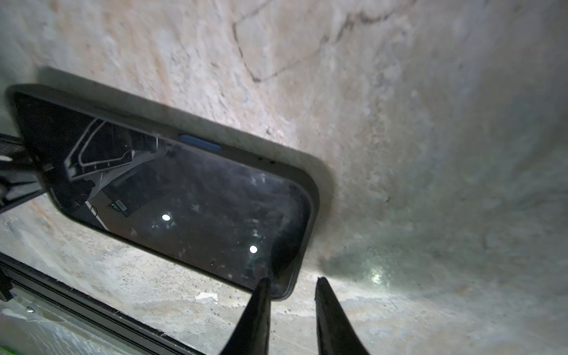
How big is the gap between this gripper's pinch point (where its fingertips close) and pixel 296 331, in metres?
0.06

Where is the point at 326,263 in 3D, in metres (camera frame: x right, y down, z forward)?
(0.017, 0.041, 0.099)

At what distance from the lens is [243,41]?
68 millimetres

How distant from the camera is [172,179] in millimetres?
89

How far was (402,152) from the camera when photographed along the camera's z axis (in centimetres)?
6.9

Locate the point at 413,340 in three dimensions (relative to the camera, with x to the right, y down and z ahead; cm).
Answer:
(6.4, 8.2, 10.5)

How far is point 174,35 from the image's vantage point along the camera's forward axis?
72 mm

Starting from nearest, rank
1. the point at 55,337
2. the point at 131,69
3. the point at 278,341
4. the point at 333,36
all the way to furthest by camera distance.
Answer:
the point at 333,36, the point at 131,69, the point at 278,341, the point at 55,337

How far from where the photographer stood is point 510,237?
0.07 m

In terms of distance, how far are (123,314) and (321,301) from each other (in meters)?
0.22

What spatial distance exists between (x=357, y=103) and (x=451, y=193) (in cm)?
4.5

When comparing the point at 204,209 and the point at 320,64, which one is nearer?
the point at 320,64

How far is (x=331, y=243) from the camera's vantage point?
93 millimetres

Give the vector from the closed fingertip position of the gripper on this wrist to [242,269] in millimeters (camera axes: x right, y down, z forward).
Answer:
(-24, -5, 8)

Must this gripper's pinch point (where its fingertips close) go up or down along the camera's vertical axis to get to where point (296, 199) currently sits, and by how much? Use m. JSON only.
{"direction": "up", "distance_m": 0.041}

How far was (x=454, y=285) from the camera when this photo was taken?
85 mm

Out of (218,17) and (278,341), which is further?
(278,341)

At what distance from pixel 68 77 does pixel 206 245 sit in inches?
3.82

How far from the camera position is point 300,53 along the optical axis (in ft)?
0.21

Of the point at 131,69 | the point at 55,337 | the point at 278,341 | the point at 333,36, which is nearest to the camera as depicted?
the point at 333,36

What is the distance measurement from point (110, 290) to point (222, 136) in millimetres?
196

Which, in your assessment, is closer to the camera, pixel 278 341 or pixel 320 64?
pixel 320 64

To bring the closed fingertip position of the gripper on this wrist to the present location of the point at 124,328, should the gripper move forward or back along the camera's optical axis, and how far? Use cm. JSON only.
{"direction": "forward", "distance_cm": 10.6}

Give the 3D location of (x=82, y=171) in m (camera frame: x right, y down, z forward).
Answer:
(-0.107, -0.001, 0.102)

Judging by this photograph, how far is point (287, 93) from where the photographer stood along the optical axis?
71mm

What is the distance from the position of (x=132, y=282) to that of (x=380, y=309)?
0.18 metres

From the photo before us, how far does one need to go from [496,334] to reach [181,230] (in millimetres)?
154
